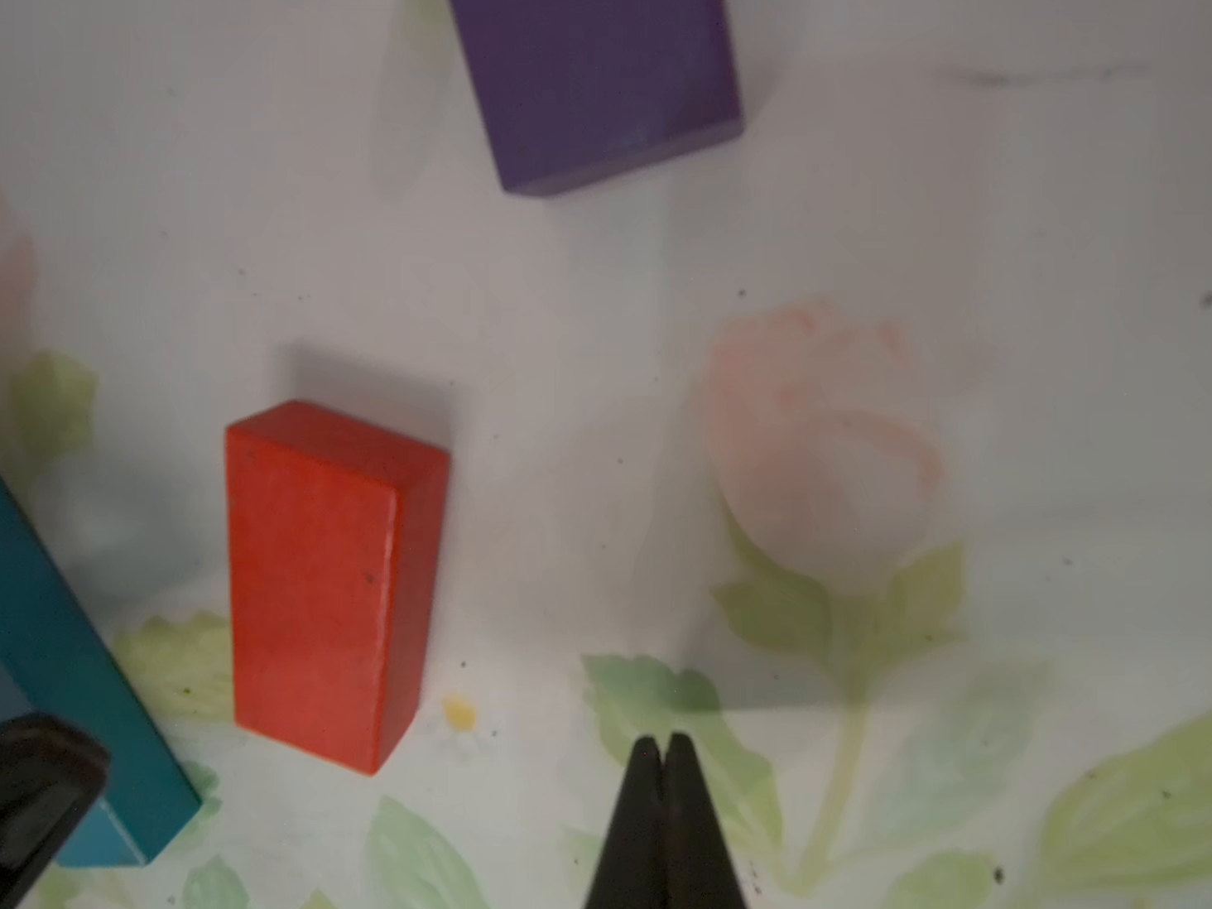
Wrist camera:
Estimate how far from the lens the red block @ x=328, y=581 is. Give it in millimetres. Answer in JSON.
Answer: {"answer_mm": 89}
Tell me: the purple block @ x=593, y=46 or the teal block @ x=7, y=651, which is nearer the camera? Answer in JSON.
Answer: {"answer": "purple block"}
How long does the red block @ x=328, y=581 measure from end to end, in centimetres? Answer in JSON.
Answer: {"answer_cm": 5.9}
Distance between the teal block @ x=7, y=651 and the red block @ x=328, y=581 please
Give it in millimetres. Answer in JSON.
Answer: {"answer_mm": 81}
